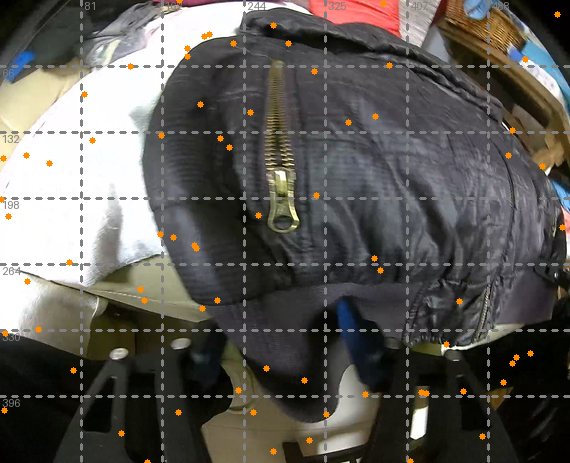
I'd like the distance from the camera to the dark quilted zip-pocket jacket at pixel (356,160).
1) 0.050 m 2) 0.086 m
2) 0.086 m
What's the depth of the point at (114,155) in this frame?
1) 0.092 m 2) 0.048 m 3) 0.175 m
1) 0.092 m
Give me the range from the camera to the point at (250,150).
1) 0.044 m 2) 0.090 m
2) 0.090 m
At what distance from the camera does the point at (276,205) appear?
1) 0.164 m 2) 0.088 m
2) 0.088 m
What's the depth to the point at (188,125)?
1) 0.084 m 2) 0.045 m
1) 0.084 m
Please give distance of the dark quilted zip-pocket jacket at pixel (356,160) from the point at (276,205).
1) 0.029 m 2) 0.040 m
2) 0.040 m
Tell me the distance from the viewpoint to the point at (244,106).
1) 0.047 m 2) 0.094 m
2) 0.094 m
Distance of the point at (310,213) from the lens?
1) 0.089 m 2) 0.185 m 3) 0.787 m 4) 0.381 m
1) 0.089 m
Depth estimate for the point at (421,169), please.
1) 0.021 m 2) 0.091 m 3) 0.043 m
2) 0.091 m
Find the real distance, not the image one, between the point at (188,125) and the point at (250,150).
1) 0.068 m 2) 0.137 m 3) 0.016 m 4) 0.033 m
4) 0.033 m
